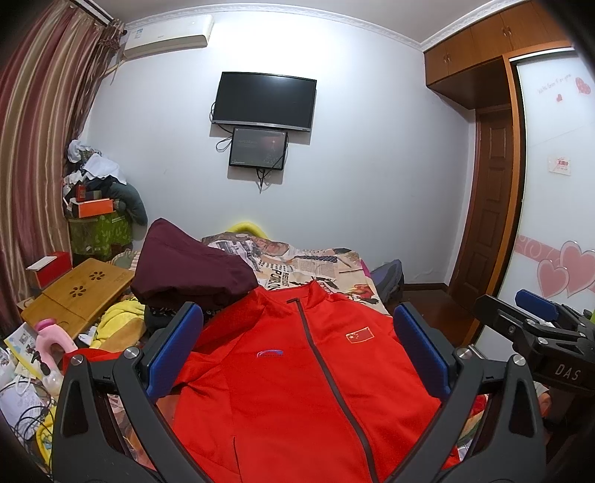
- Can you see the newspaper-print bedsheet? Answer yes or no.
= Yes
- Estimate depth: the spot at pixel 218,151. Answer in inches. Digits only.
= 60.4
- Give me the direct distance from the spot at pixel 419,123 to the spot at pixel 313,274. Answer in inches. Digits only.
= 67.9
- dark maroon garment visible? Answer yes or no.
= Yes
